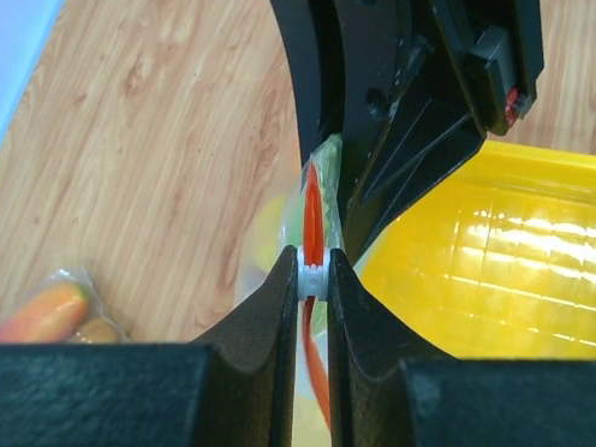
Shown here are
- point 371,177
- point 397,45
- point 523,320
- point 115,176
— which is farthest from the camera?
point 115,176

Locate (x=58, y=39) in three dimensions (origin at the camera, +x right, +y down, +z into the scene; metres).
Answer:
(-0.302, -0.232, 0.588)

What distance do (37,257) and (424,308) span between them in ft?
1.360

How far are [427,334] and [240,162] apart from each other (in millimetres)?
244

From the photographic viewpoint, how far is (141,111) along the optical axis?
0.529 meters

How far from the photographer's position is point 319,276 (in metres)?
0.131

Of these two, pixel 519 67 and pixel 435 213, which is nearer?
pixel 519 67

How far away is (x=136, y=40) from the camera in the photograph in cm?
55.3

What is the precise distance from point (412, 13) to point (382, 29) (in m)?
0.012

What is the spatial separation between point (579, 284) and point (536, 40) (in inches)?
11.90

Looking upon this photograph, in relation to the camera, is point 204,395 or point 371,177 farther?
point 371,177

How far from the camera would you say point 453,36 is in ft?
0.394

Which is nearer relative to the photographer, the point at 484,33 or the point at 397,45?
the point at 397,45

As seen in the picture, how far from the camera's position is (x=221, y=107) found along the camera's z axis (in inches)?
19.70

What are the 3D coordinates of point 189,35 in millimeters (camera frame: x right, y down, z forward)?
(-125, -216, 532)

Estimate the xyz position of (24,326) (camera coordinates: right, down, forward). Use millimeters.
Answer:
(-250, 94, 441)

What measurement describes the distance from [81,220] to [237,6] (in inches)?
11.60

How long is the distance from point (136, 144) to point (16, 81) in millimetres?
211

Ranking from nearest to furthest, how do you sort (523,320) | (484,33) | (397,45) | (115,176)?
(397,45)
(484,33)
(523,320)
(115,176)

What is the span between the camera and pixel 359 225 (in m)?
0.169

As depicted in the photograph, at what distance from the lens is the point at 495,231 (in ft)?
1.302

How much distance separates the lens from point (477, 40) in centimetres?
12.9

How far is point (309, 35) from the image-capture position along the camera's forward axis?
0.130 m
